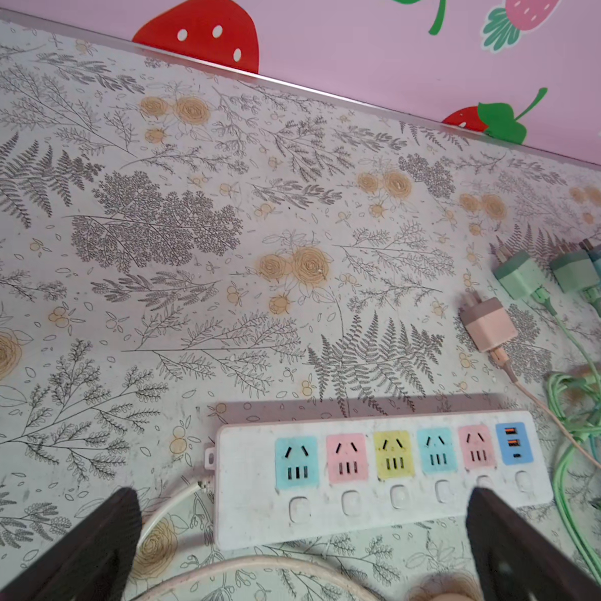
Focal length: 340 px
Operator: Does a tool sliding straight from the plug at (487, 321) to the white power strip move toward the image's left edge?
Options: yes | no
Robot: yes
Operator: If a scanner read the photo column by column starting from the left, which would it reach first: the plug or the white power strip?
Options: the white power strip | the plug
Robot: the white power strip
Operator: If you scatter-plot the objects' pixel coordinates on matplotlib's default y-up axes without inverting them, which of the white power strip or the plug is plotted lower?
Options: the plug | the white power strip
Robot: the plug
